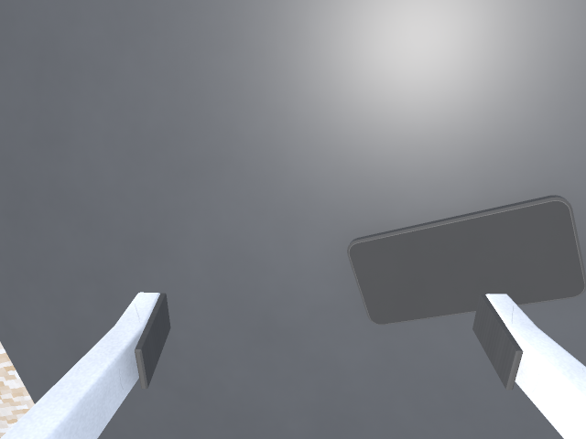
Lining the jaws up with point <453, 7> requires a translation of 0.086 metres to the right and 0.096 metres up.
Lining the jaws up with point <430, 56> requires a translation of 0.076 metres to the right and 0.068 metres up.
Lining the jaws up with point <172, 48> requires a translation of 0.098 metres to the left and 0.068 metres up.
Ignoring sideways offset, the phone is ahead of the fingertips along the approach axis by 0.140 metres.
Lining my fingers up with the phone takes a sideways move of 0.111 metres to the right.
